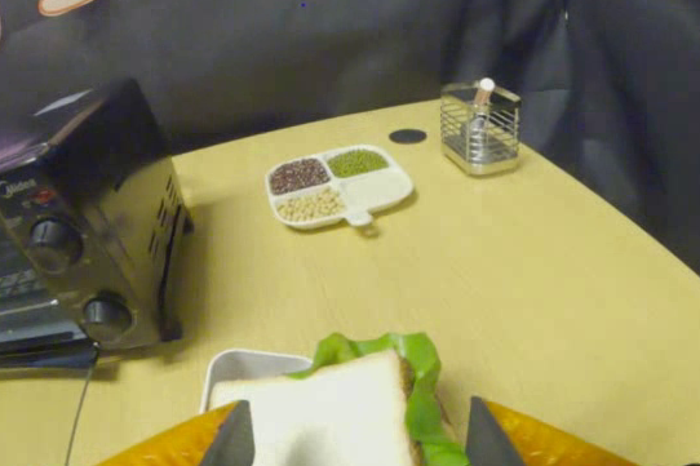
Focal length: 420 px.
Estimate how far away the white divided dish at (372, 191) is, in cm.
46.8
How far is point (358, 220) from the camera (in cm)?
40.2
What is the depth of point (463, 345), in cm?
29.2
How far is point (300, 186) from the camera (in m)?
0.471
